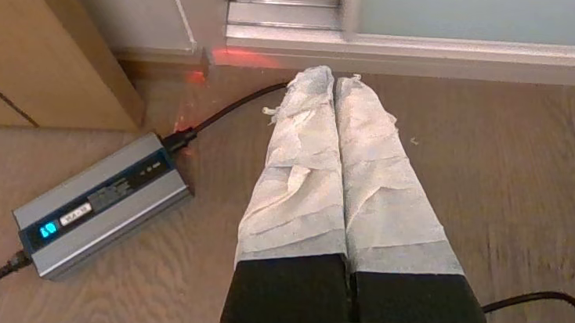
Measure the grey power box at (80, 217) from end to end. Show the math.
Actual size: about 21.3 cm
Opposite edges: (24, 250), (173, 163)
Apparent size = sqrt((173 - 24)^2 + (250 - 163)^2) = 173 px
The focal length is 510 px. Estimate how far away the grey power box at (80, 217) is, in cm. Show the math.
Distance from the camera = focal length * actual size / apparent size = 510 * 21.3 / 173 = 62.8 cm
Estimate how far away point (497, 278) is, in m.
0.66
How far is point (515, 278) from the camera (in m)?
0.66
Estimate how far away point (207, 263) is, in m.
0.68
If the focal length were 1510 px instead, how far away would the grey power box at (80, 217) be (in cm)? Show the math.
Distance from the camera = focal length * actual size / apparent size = 1510 * 21.3 / 173 = 185.9 cm
